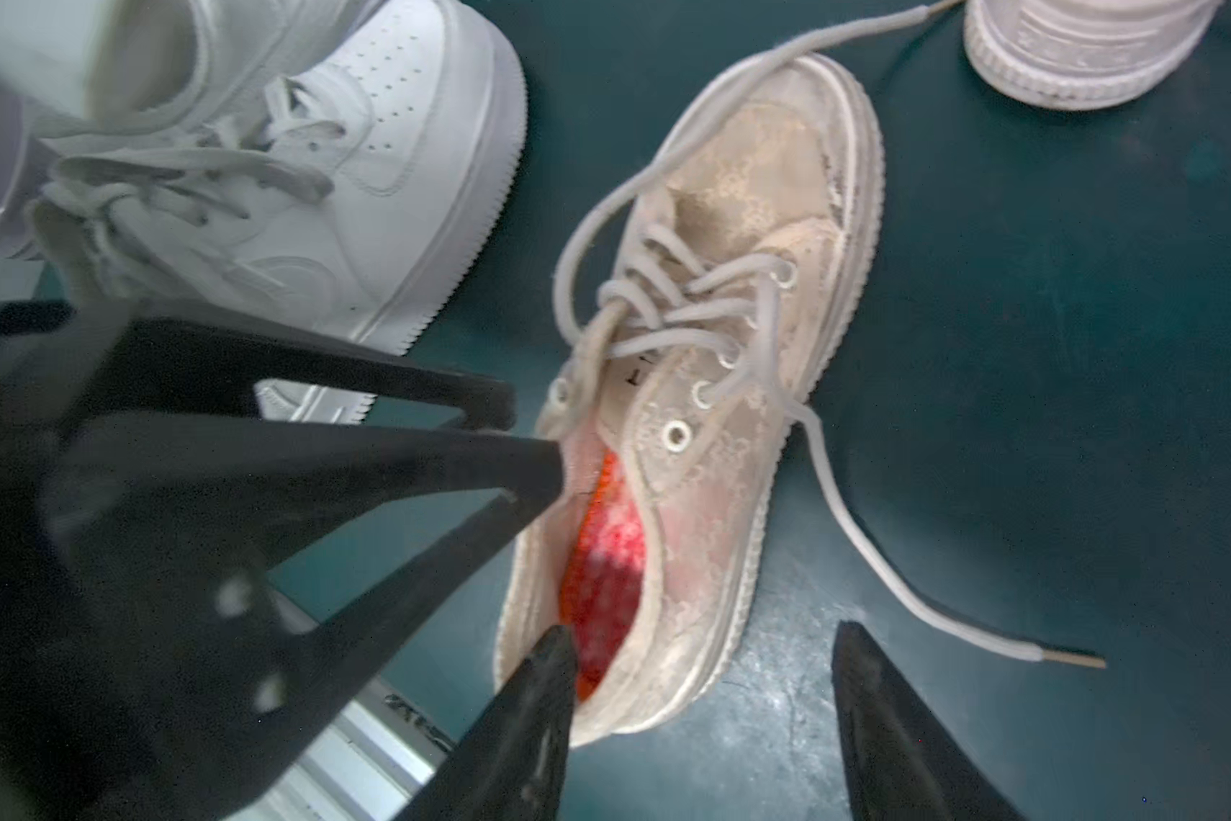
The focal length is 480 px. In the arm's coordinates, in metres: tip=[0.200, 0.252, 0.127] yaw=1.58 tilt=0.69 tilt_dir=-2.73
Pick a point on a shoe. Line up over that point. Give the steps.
Shoe: at (1080, 30)
Where the gripper would land: (772, 559)
Offset right in the picture ≈ 0.112 m
Offset up in the picture ≈ 0.169 m
Picture right, in the arm's axes = (cos(yaw), sin(yaw)) = (cos(1.58), sin(1.58)) = (-0.009, 1.000)
Picture up, in the arm's axes = (-sin(yaw), cos(yaw)) = (-1.000, -0.009)
Move = offset right × picture right + offset up × picture up = 0.112 × (-0.009, 1.000) + 0.169 × (-1.000, -0.009) = (-0.170, 0.110) m
Goal = tip + move = (0.200, 0.252) + (-0.170, 0.110) = (0.030, 0.362) m
Distance to move = √((-0.170)² + 0.110²) = 0.202 m
Lined up before the move (within 0.02 m)? 0.202 ≥ 0.02, so no
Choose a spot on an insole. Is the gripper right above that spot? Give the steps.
Insole: at (601, 588)
Where the gripper would land: (772, 559)
Offset right in the picture ≈ -0.052 m
Offset up in the picture ≈ -0.004 m
Picture right, in the arm's axes = (cos(yaw), sin(yaw)) = (cos(1.58), sin(1.58)) = (-0.009, 1.000)
Picture up, in the arm's axes = (-sin(yaw), cos(yaw)) = (-1.000, -0.009)
Move = offset right × picture right + offset up × picture up = -0.052 × (-0.009, 1.000) + (-0.004) × (-1.000, -0.009) = (0.004, -0.052) m
Goal = tip + move = (0.200, 0.252) + (0.004, -0.052) = (0.204, 0.200) m
Distance to move = √(0.004² + (-0.052)²) = 0.052 m
Lined up (within 0.02 m)? 0.052 ≥ 0.02, so no
